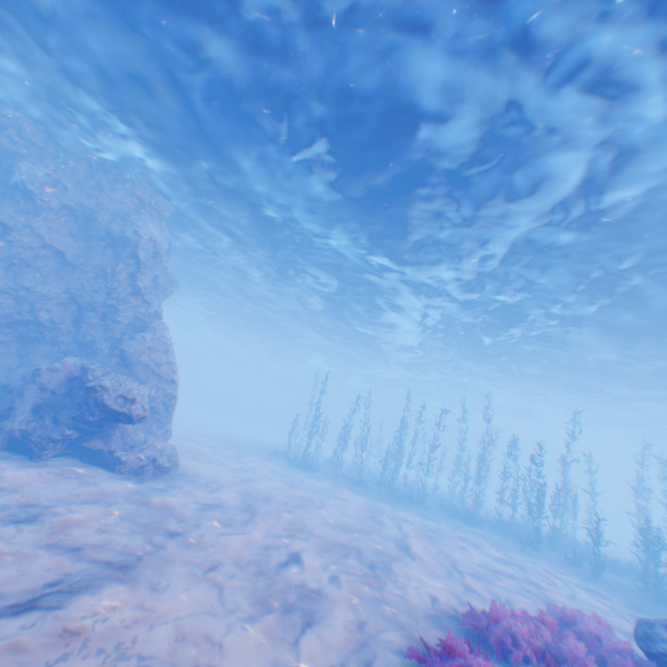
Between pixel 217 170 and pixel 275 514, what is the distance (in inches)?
567

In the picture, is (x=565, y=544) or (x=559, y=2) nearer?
(x=559, y=2)

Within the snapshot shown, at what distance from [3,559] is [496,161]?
49.2 ft

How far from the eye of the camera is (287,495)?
47.9 feet

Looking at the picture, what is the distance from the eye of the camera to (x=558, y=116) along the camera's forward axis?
9094 mm

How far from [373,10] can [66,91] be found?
12.5 metres

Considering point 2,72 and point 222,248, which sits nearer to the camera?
point 2,72

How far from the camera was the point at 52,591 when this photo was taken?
4781 millimetres

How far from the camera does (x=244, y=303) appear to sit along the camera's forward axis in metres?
33.8

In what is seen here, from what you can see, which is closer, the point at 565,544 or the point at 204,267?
the point at 565,544

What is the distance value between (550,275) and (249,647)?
17636 millimetres

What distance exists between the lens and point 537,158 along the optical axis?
10.4m

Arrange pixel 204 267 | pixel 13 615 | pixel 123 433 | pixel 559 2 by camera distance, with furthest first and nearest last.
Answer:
pixel 204 267
pixel 123 433
pixel 559 2
pixel 13 615

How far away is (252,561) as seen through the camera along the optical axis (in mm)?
7457

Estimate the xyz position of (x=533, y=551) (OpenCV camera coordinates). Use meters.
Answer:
(10.37, 11.34, 17.33)

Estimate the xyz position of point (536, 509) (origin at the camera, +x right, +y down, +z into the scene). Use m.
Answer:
(10.93, 9.47, 17.98)

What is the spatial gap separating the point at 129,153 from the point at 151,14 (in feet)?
25.1

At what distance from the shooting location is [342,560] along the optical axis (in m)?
8.98

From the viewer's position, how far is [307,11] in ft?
27.3

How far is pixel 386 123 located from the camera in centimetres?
1066

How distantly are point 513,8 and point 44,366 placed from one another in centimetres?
1634

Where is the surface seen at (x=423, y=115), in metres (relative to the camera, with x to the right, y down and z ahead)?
(2.72, -6.59, 10.07)

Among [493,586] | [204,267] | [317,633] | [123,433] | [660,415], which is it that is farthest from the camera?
[660,415]
